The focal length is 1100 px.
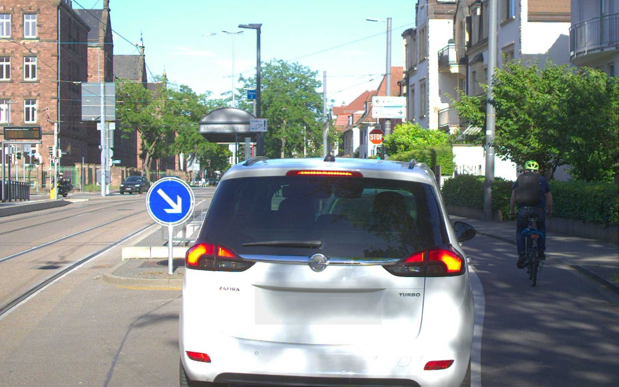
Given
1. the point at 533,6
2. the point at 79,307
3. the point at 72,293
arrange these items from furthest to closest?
the point at 533,6 > the point at 72,293 > the point at 79,307

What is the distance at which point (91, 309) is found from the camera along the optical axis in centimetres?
1230

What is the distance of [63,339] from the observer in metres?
10.2

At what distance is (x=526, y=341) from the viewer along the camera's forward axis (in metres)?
10.7

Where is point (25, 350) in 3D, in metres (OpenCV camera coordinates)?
(-2.42, 1.37, 9.46)

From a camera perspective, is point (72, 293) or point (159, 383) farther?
point (72, 293)

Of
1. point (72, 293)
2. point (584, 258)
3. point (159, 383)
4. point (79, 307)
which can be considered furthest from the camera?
point (584, 258)

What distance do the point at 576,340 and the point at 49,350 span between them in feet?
16.4

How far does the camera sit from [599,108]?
29044 mm

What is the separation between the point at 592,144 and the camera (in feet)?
92.0

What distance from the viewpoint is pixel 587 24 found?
40.3m

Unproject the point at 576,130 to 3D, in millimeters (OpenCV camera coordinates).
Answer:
(7240, -1582, 29722)

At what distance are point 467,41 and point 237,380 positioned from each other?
202 ft

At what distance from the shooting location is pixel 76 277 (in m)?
16.0

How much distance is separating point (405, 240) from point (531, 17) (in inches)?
1771

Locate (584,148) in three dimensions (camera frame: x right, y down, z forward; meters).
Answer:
(7.28, -1.07, 29.06)

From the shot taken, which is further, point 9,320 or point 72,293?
point 72,293

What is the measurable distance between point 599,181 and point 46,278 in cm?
1759

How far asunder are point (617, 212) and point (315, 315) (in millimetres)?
19255

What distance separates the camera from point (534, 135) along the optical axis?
113 feet

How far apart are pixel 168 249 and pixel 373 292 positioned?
11826 mm

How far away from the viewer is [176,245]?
18.1 metres

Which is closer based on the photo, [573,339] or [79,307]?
[573,339]
